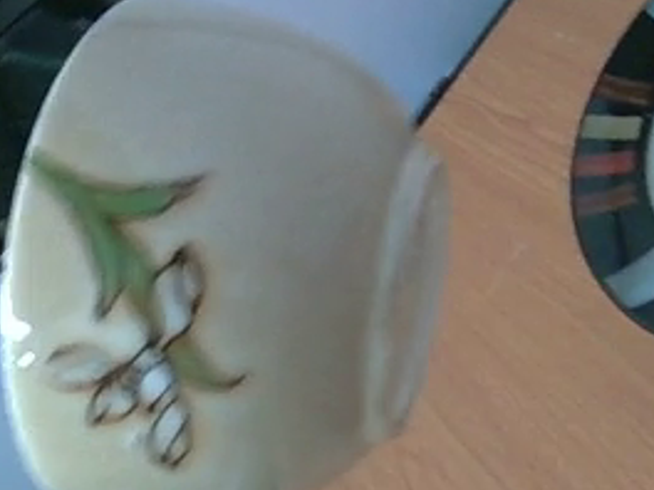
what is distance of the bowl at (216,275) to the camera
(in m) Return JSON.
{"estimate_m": 0.167}
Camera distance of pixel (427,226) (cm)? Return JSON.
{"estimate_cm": 19.2}
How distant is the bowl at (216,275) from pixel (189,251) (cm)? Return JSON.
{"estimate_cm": 0.6}
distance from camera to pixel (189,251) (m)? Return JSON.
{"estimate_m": 0.166}
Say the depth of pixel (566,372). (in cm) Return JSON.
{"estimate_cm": 52.4}
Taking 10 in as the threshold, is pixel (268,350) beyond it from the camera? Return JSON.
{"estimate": false}
